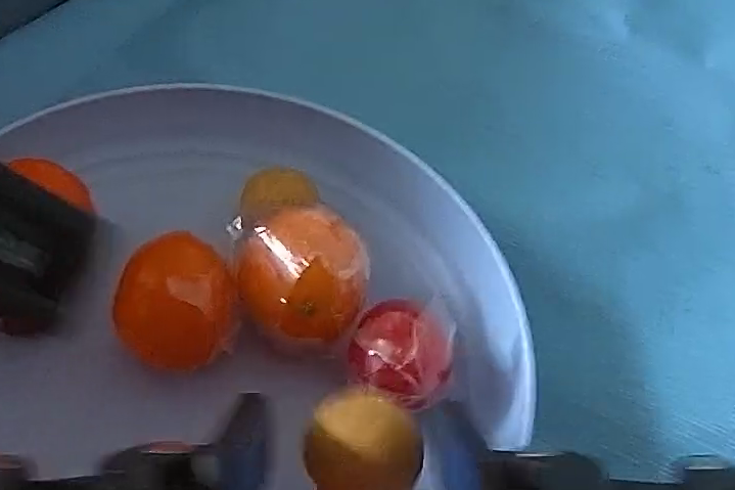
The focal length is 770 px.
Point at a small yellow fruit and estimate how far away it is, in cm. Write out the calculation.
Pixel: (364, 448)
Endpoints: (311, 424), (418, 476)
Apparent size = √((418 - 311)² + (476 - 424)²) = 119 px
Actual size ≈ 2.1 cm
Distance = focal length · actual size / apparent size = 770 · 2.1 / 119 = 13.6 cm
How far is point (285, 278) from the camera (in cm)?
20.2
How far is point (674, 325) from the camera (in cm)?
24.3
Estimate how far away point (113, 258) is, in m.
0.233
